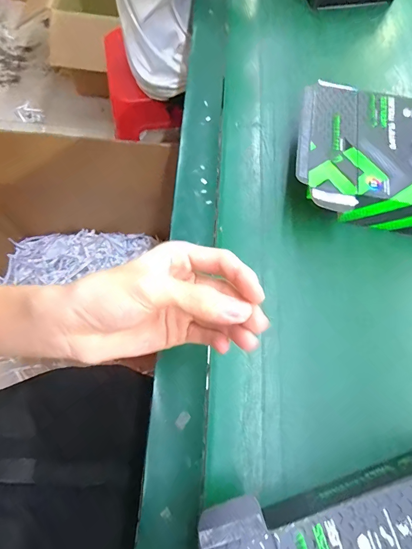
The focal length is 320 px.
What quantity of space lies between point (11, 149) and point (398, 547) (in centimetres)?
83.6

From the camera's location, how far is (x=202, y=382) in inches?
12.16

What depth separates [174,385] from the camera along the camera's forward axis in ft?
1.006

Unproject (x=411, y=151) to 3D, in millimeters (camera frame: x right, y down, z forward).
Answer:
(234, -139, 357)

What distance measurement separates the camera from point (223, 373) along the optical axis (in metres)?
0.316

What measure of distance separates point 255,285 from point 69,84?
1.624 meters

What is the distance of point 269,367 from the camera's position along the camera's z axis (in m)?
0.317

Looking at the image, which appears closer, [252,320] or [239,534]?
[252,320]

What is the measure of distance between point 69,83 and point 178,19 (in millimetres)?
1016

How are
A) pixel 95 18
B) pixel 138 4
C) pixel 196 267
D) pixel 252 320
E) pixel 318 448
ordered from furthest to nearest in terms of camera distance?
pixel 95 18
pixel 138 4
pixel 318 448
pixel 196 267
pixel 252 320

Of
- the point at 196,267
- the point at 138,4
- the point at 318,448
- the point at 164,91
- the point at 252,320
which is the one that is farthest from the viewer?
the point at 164,91

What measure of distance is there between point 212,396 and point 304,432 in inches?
3.53

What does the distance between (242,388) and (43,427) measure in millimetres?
254

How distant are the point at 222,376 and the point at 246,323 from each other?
0.145 meters

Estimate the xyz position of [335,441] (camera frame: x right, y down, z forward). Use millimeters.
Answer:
(121, 154, 294)

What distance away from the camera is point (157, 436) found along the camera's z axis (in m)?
0.289

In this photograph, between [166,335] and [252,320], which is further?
[166,335]

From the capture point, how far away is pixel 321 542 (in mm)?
221

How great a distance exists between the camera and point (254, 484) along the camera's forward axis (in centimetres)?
27.8

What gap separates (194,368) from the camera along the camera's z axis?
31.2 centimetres

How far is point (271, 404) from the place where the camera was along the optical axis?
0.304m

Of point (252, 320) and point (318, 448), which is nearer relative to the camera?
point (252, 320)

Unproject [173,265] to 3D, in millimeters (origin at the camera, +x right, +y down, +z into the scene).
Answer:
(-22, -6, 223)
